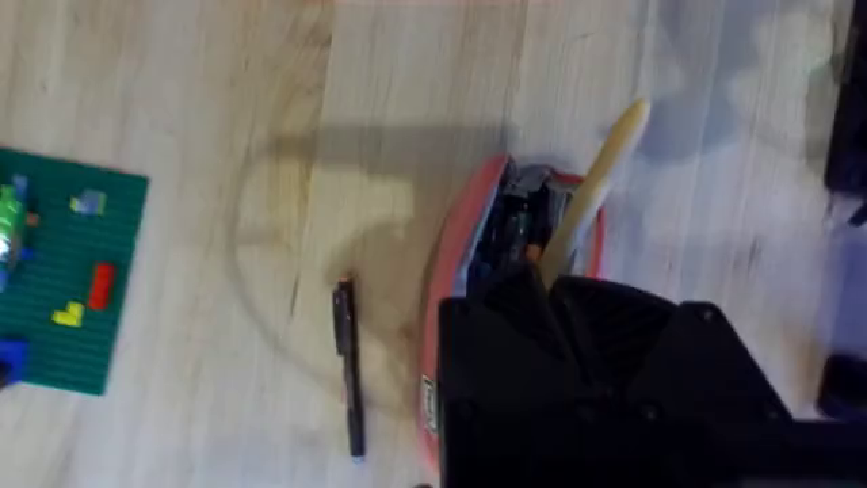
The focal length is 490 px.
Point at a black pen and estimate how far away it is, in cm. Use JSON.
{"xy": [342, 297], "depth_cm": 35.2}
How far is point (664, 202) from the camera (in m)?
0.372
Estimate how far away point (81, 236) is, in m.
0.346
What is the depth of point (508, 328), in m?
0.152
